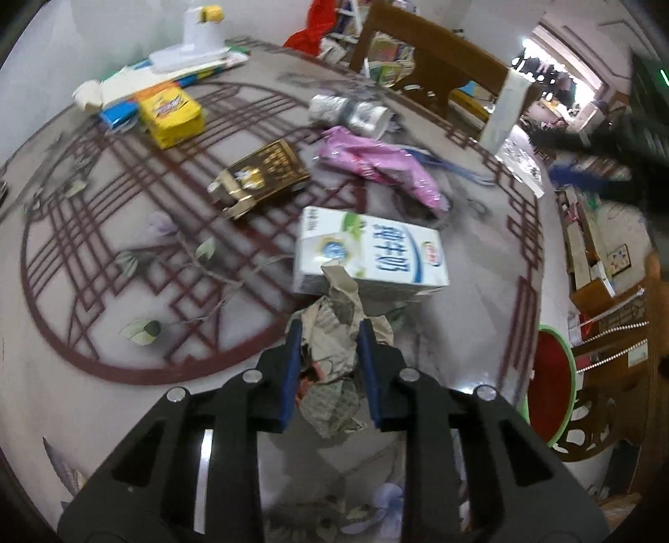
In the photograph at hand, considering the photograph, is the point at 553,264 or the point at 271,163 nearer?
the point at 271,163

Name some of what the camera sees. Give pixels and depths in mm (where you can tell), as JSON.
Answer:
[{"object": "desk", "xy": [62, 259]}, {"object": "crumpled paper wad", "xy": [334, 359], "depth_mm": 118}]

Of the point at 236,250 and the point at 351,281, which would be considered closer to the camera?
the point at 351,281

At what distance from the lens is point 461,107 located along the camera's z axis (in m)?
1.439

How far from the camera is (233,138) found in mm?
253

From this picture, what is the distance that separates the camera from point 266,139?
0.264 m

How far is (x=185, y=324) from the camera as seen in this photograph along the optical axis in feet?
0.503

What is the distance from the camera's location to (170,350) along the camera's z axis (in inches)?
5.59

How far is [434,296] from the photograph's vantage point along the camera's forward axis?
0.705 feet

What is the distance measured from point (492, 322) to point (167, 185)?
13.66 inches

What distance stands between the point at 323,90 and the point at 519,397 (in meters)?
0.506

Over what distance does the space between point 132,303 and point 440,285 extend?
0.751 feet

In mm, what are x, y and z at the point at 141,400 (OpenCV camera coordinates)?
(-128, 92, 118)

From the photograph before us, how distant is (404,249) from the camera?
0.592ft

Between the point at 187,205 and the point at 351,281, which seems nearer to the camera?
the point at 351,281

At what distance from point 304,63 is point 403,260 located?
504mm

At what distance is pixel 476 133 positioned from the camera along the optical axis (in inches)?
56.70

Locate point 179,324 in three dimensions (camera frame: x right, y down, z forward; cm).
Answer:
(-10.6, 4.3, 15.2)
